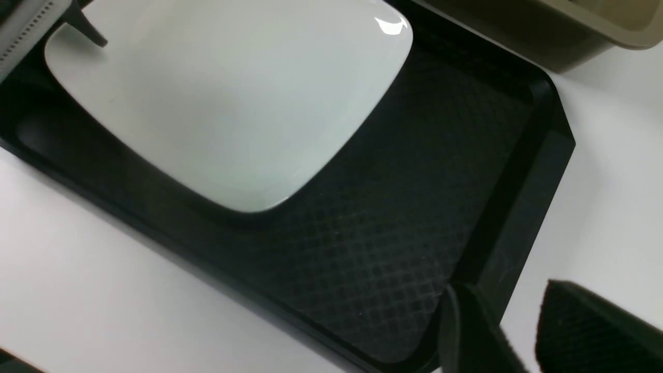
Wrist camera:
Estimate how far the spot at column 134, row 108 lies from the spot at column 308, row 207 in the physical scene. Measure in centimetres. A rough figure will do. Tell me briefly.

Estimated: 16cm.

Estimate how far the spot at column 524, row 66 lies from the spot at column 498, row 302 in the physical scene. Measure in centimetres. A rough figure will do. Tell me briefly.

Estimated: 22cm.

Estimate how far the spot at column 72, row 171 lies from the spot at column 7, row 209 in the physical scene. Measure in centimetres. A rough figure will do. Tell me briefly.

Estimated: 5cm.

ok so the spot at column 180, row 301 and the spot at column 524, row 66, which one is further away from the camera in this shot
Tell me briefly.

the spot at column 524, row 66

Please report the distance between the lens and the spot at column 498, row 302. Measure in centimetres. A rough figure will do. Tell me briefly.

It's roughly 33cm from the lens.

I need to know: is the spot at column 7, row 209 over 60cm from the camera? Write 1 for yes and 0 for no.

0

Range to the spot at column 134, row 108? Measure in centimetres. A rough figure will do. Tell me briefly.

I'd say 38cm.

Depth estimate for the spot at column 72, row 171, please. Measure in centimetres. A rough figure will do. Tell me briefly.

Around 36cm.

